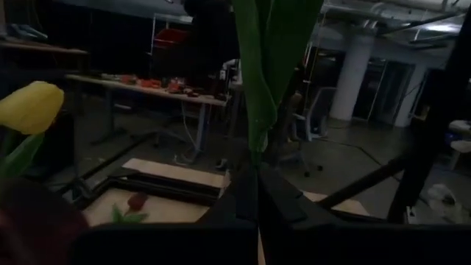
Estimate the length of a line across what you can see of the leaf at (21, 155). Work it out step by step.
Actual size ~ 1.8 cm
Edge pixels: (15, 149), (30, 164)
Apparent size = sqrt((30 - 15)**2 + (164 - 149)**2) = 21 px
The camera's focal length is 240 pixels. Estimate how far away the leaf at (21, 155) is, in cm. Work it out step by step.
Depth = focal length * actual size / apparent size = 240 * 1.8 / 21 = 20.6 cm
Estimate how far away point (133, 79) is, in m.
2.959
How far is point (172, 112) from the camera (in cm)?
346.0
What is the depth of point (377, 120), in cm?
531.2
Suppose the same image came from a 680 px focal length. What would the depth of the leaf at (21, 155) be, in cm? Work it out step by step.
Depth = focal length * actual size / apparent size = 680 * 1.8 / 21 = 58.3 cm
